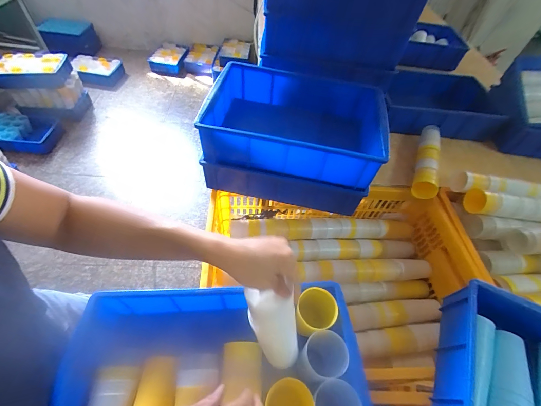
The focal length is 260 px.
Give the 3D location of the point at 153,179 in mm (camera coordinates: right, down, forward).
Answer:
(-914, -186, 2029)

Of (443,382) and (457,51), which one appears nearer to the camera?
(443,382)

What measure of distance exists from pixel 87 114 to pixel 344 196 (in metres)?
2.081

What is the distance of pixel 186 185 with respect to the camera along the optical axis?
6.186 feet

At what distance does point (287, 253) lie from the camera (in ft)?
1.050

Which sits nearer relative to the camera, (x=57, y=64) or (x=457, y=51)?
(x=457, y=51)

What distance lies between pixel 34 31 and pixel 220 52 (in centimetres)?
140.1

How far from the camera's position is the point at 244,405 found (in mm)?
320

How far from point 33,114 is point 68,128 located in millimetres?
195

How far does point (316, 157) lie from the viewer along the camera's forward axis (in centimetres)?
53.3

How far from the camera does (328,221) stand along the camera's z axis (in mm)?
763

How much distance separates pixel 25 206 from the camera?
0.903 ft

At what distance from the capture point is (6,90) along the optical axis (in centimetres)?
163.5

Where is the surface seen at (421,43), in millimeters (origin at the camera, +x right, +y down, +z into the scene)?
(659, -699, 1140)

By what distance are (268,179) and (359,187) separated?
0.673ft

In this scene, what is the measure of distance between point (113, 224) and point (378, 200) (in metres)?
0.684

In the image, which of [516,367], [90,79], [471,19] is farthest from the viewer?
[90,79]

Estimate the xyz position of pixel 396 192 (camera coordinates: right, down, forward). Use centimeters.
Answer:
(35.6, -2.9, 73.8)

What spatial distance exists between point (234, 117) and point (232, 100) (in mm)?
68

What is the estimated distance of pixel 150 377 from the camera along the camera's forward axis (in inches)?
15.14

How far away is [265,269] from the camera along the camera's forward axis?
1.029ft

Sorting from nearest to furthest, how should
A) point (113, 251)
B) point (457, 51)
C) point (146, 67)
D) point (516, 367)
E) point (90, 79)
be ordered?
point (113, 251) → point (516, 367) → point (457, 51) → point (90, 79) → point (146, 67)

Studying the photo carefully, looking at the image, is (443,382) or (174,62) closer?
(443,382)
